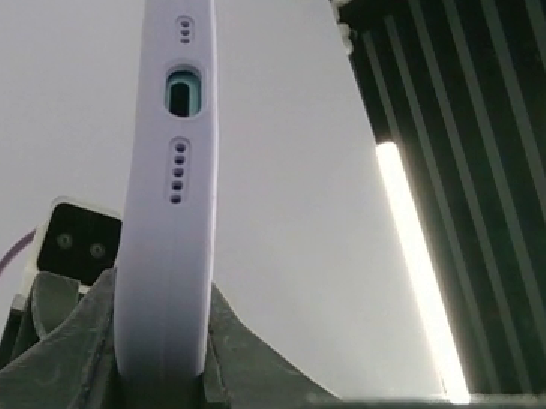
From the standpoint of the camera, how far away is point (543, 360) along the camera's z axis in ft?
8.065

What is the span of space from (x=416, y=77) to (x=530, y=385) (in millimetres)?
1230

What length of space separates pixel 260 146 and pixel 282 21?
19.0 centimetres

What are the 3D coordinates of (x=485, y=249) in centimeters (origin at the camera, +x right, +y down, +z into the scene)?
(75.9, 16.4, 250.4)

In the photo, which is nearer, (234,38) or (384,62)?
(234,38)

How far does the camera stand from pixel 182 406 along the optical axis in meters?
0.096

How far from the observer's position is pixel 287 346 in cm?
91.0

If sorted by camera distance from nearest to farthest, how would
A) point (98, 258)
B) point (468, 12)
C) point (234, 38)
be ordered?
point (98, 258)
point (234, 38)
point (468, 12)

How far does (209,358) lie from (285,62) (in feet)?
2.901

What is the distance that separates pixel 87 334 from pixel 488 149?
2389 mm

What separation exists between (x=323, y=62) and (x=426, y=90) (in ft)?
5.543

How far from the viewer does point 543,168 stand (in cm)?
218.1

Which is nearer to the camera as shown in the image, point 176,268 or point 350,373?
point 176,268

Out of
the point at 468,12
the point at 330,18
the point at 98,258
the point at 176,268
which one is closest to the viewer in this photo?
the point at 176,268

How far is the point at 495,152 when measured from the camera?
231.7 centimetres

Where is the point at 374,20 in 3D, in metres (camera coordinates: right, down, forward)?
(0.394, -0.741, 2.677)

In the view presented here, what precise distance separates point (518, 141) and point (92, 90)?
185.9 cm

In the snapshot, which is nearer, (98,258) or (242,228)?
(98,258)

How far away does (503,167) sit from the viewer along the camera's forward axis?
232.2cm

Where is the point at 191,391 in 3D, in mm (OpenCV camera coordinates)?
(-12, 27, 93)

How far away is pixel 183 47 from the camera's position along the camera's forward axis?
0.108 m

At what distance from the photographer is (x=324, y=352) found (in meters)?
0.934

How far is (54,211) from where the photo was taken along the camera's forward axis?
33.2cm
